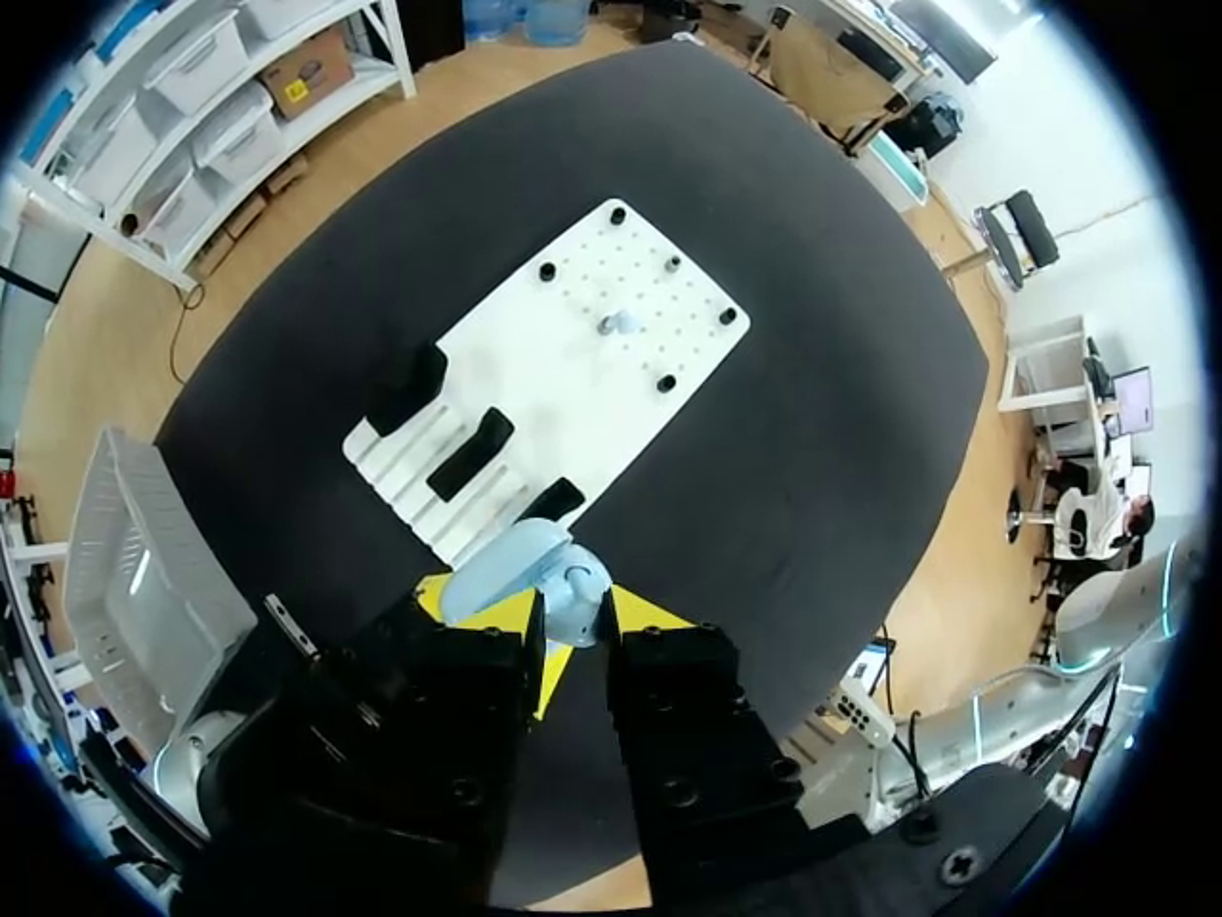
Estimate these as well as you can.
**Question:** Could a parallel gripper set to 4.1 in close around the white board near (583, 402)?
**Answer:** no

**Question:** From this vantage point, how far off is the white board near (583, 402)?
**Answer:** 0.281 m

